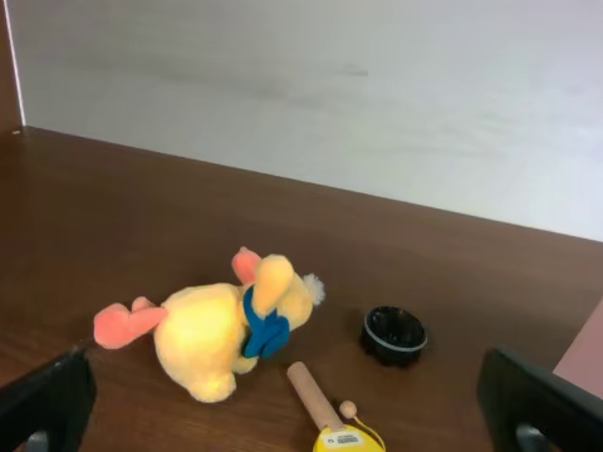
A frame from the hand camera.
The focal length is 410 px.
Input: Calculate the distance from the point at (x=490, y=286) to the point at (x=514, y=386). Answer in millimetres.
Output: 409
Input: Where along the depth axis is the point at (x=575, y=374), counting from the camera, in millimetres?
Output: 305
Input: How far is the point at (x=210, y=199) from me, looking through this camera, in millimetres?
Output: 536
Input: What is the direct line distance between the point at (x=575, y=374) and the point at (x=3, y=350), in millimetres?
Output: 418
